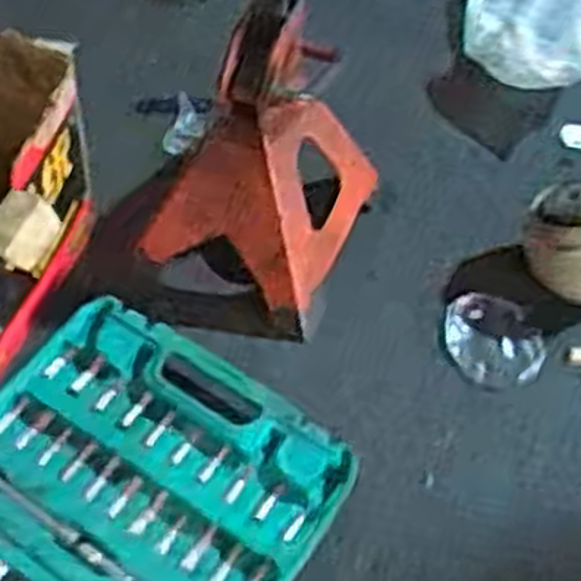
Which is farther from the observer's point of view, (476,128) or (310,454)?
(476,128)

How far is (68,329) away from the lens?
0.824 meters

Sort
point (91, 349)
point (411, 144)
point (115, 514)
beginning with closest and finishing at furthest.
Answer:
point (115, 514), point (91, 349), point (411, 144)

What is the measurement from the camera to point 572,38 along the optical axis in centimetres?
102.1

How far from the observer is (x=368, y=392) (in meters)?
0.847

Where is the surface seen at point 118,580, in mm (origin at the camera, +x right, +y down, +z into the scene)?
(-116, 193, 707)

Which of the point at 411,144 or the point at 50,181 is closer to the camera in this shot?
the point at 50,181

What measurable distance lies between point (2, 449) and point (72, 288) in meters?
0.204

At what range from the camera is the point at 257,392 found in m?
0.797

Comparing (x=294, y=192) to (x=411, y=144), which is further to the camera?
(x=411, y=144)

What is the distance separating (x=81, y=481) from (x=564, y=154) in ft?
1.823

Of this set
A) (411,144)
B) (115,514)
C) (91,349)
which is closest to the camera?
(115,514)

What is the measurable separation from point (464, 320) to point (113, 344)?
0.290m

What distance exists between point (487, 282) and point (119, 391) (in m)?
0.333

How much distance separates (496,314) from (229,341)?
0.223 meters

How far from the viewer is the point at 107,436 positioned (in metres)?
0.771

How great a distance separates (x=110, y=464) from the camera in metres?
0.758

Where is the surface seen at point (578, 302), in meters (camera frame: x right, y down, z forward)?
(0.230, 0.009, 0.861)

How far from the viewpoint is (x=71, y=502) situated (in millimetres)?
740

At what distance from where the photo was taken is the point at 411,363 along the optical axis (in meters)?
0.862

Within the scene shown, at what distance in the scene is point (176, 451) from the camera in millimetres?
766

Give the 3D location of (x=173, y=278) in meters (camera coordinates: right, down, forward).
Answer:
(-0.101, -0.011, 0.898)

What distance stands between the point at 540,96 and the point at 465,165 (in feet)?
0.350
